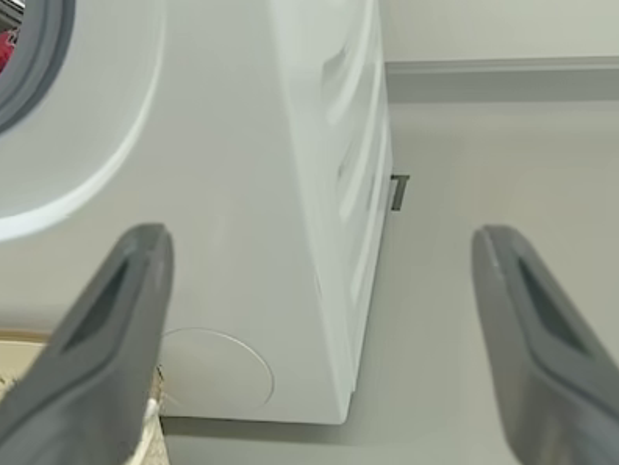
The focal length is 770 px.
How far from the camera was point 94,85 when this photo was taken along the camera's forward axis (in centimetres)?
51.6

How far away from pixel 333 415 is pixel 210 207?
0.23 m

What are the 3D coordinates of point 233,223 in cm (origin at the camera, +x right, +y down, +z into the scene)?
(-5.5, -0.6, 55.2)

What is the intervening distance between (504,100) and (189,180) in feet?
2.53

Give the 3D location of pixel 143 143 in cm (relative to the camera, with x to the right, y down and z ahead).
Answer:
(-11.3, -6.0, 52.1)

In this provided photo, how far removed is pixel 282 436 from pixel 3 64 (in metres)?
0.40

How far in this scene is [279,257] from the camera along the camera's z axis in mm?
566

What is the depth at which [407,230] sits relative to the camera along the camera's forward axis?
940 millimetres

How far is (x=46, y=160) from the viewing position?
557 mm

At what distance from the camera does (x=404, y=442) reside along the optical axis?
2.244 feet

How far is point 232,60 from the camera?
477mm

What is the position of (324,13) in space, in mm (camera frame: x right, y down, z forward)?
(10, -158, 559)

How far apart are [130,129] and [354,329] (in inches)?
10.92

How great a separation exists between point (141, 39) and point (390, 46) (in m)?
0.65

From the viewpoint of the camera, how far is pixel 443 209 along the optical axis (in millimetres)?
971

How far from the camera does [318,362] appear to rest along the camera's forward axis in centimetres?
62.9

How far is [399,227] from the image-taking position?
947mm
